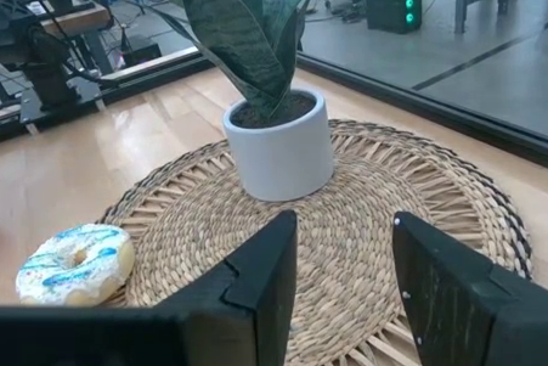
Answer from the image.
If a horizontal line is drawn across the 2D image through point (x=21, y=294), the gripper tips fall above it.
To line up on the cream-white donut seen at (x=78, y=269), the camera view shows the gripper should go down.
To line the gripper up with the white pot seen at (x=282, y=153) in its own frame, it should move 0.033 metres to the left and 0.049 metres down.
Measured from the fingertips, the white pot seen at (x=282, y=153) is 0.235 metres away.
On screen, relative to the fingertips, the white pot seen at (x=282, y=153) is higher.
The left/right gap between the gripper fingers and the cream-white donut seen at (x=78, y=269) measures 0.183 metres to the left.
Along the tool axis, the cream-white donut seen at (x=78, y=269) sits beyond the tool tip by 0.150 metres.
